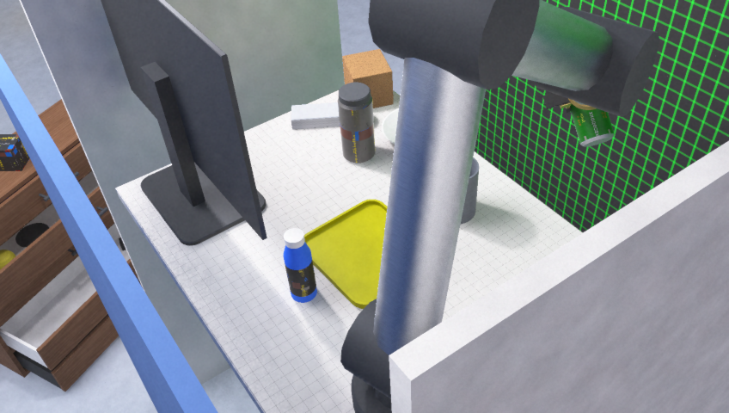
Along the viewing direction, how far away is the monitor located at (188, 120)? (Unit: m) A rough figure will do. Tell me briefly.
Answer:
Roughly 1.1 meters from the viewpoint.
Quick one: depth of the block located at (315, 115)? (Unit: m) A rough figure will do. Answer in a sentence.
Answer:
The camera is 1.4 meters from the block located at (315, 115).
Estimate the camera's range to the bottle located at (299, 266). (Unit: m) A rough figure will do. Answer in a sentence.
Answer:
I'd say 1.1 meters.
